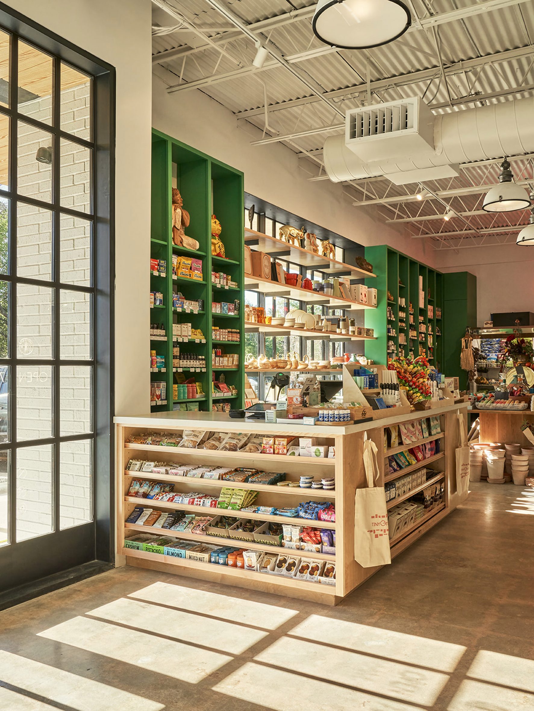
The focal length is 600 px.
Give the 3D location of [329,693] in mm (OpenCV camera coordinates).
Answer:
(296, 1589, 2805)

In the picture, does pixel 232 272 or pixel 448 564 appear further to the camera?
pixel 232 272

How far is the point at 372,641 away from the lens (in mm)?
3342

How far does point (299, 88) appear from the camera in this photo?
7316mm

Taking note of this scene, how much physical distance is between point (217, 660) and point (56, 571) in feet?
5.67

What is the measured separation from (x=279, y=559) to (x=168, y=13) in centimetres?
484

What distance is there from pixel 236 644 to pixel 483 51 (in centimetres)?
632

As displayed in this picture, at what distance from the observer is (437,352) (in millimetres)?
14328

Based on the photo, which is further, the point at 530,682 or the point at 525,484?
the point at 525,484

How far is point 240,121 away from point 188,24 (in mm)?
2626

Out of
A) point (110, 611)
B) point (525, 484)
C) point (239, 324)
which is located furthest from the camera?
point (525, 484)

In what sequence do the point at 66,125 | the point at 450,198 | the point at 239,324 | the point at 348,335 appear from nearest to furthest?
the point at 66,125, the point at 239,324, the point at 348,335, the point at 450,198

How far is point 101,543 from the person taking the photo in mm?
4656

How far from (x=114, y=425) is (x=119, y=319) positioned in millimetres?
845

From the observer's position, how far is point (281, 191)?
8727 mm

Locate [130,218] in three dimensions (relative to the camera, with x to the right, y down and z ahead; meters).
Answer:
(-1.12, -1.13, 4.91)

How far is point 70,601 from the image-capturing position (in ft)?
12.9

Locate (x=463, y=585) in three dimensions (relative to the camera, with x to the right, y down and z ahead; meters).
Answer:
(1.40, 1.64, 4.24)

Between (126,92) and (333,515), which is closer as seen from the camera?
(333,515)

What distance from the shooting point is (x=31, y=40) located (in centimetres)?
420

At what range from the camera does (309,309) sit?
33.9 feet

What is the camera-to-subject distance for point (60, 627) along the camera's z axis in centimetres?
350

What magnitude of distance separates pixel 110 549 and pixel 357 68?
18.7ft
